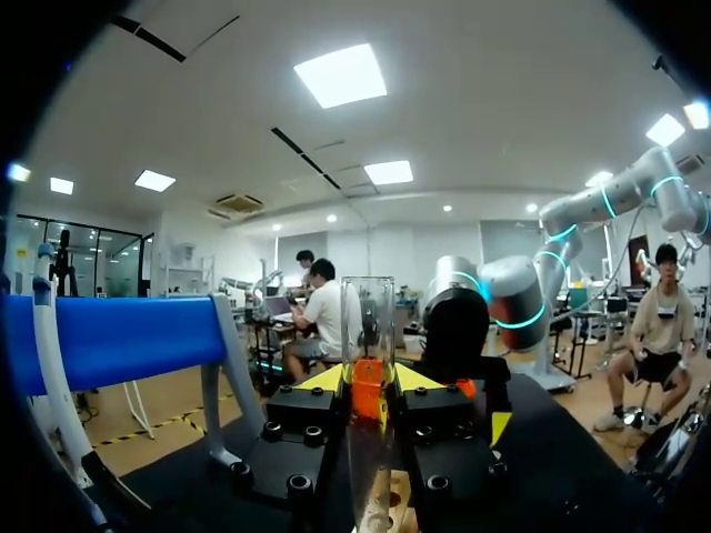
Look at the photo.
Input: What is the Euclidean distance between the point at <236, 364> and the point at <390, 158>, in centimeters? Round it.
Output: Straight line: 299 cm.
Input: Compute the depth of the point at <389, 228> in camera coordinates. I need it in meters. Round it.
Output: Close to 5.37 m.
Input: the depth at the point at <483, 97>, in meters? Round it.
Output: Depth: 1.44 m.
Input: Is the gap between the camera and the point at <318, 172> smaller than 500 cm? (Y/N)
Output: Y
